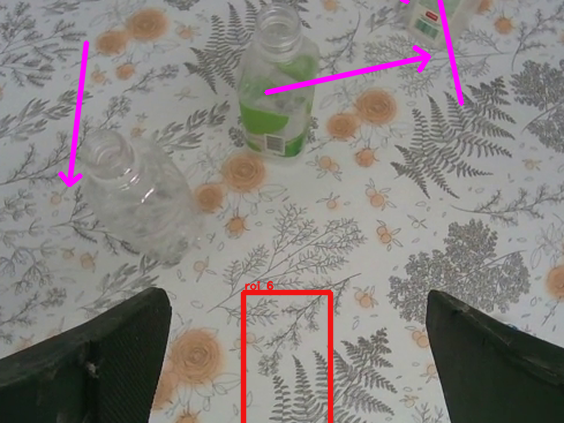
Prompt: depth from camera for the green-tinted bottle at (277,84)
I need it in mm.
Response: ~315 millimetres

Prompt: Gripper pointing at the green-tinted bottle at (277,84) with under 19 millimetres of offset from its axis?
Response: no

